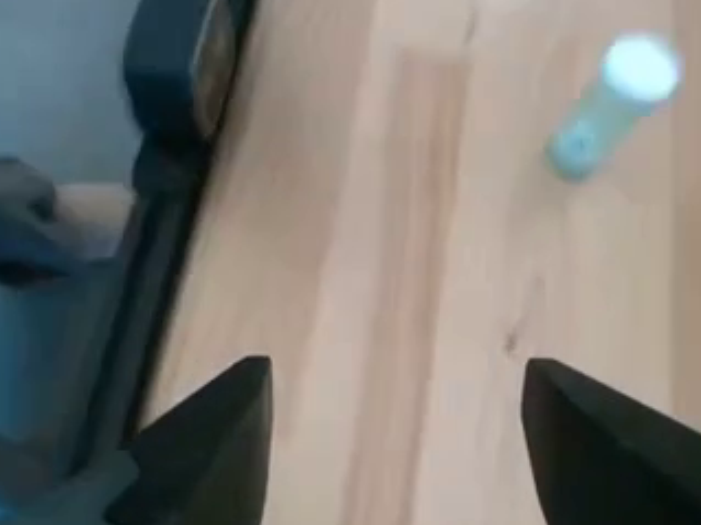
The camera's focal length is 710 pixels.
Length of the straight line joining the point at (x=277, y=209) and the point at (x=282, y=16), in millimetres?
95 millimeters
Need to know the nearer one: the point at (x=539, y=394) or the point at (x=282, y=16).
the point at (x=539, y=394)
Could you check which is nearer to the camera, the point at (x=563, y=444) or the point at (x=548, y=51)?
the point at (x=563, y=444)
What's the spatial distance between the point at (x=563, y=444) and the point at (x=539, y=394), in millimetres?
11 millimeters
